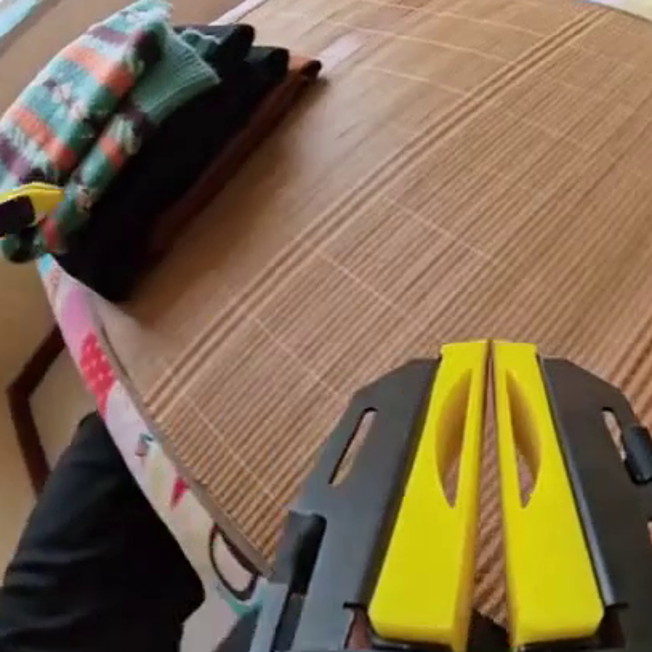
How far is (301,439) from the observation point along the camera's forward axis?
422 mm

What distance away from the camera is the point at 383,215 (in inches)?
20.14

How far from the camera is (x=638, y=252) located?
36.6 centimetres

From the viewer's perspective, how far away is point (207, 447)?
0.462 metres

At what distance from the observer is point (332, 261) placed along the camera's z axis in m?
0.508

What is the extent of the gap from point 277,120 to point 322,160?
159mm

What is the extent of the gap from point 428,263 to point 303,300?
0.141 metres

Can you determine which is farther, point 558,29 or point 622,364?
point 558,29

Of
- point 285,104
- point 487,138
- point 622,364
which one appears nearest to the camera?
point 622,364

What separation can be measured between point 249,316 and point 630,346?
0.401m

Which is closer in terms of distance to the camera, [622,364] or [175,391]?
[622,364]

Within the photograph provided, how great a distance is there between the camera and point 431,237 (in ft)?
1.542

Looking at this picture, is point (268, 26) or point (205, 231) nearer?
point (205, 231)

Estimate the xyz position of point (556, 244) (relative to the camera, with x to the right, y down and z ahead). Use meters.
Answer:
(0.227, -0.087, 0.407)

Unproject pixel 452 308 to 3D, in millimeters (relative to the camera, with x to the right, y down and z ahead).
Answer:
(120, -18, 420)

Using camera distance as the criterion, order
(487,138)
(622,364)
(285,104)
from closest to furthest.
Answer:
(622,364) → (487,138) → (285,104)

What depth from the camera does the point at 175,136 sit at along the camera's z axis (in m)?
0.588

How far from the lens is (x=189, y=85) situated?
1.826ft

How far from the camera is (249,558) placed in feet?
1.255

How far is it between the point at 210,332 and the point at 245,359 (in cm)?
6.8

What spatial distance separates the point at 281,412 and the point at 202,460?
10.0 centimetres

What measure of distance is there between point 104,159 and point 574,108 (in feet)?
1.971

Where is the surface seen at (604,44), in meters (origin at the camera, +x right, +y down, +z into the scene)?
(0.394, -0.458, 0.530)
